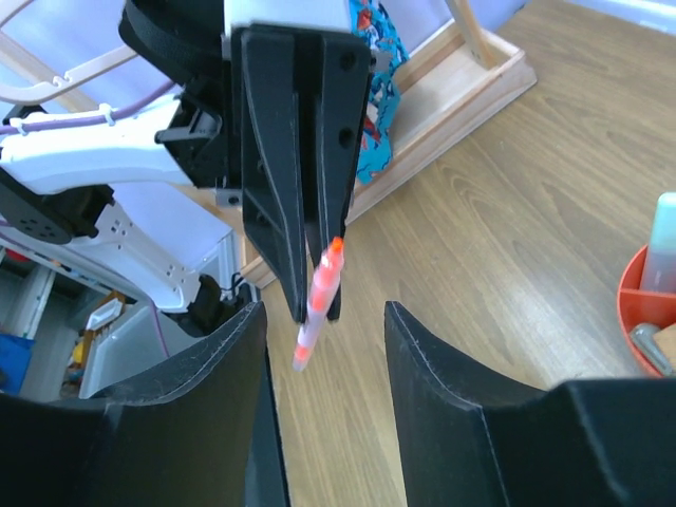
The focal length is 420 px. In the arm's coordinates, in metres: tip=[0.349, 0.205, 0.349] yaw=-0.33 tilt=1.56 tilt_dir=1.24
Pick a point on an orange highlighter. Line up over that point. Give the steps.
Orange highlighter: at (327, 274)
Spot straight below the gripper: (547, 476)
Offset right in the image ≈ -0.001 m
Offset up in the image ≈ 0.020 m
Image right, in the arm's axes = (cos(yaw), sin(yaw)) = (cos(-0.33), sin(-0.33)) = (0.946, -0.324)
Image up, in the arm's axes = (-sin(yaw), cos(yaw)) = (0.324, 0.946)
Move = offset right · image right + offset up · image up = -0.001 · (0.946, -0.324) + 0.020 · (0.324, 0.946) = (0.006, 0.019) m
New position = tip + move = (0.349, 0.205) + (0.006, 0.019) = (0.355, 0.224) m
Distance to move = √(0.006² + 0.019²) = 0.01992 m
Already lined up (within 0.02 m)? 0.01992 < 0.02, so yes
